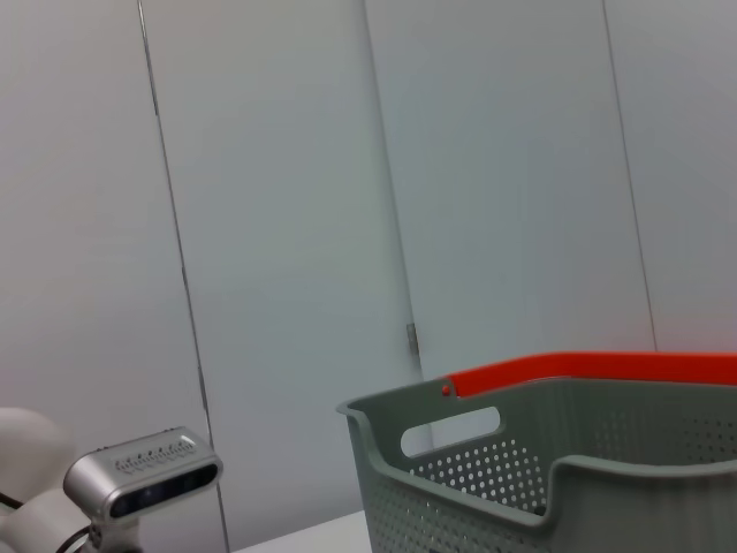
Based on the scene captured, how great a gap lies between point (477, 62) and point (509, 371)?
352mm

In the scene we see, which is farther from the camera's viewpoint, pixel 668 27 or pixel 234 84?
pixel 234 84

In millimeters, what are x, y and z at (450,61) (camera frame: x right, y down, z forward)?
(89, -257, 828)

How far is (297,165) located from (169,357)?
0.971 ft

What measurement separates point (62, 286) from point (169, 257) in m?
0.124

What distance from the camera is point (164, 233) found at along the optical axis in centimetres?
86.2

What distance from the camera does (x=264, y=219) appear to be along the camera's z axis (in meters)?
0.907

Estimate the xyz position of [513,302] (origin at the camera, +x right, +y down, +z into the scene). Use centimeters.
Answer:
(15.8, 2.7, 79.8)

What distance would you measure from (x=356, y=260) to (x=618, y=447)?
0.440 metres

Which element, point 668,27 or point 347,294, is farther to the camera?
point 347,294

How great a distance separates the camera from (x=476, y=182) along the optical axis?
2.694 feet

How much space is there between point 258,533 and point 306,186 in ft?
1.498

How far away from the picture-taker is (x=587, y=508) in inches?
13.12

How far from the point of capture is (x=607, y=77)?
0.643 metres

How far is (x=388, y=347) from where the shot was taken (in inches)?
38.20

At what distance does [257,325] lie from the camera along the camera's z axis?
905mm

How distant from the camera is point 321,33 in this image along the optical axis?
0.936m

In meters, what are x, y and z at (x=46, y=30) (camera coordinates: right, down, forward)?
(-0.381, -0.288, 0.815)

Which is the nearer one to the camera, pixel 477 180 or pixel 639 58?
pixel 639 58

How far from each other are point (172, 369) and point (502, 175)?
463mm

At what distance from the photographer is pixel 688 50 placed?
0.569 metres
